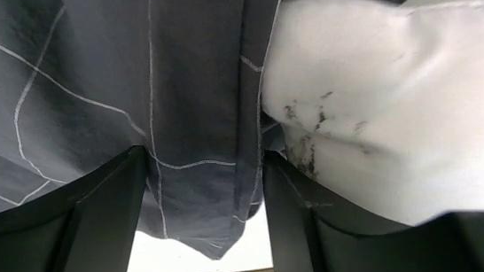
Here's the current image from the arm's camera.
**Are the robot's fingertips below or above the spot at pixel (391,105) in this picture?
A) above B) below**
B

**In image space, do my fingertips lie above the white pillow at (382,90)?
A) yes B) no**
B

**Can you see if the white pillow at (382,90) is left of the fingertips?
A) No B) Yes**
A

